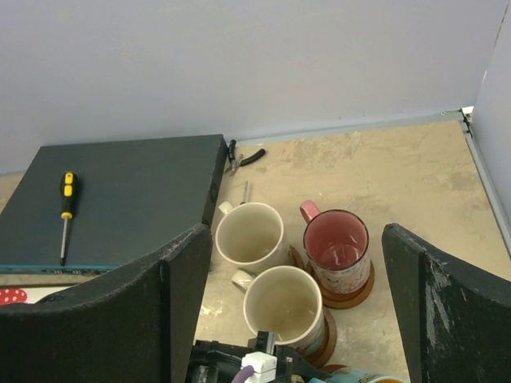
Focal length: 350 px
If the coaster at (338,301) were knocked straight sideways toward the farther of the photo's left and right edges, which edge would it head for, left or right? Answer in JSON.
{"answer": "left"}
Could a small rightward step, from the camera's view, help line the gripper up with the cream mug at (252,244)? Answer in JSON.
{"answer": "no"}
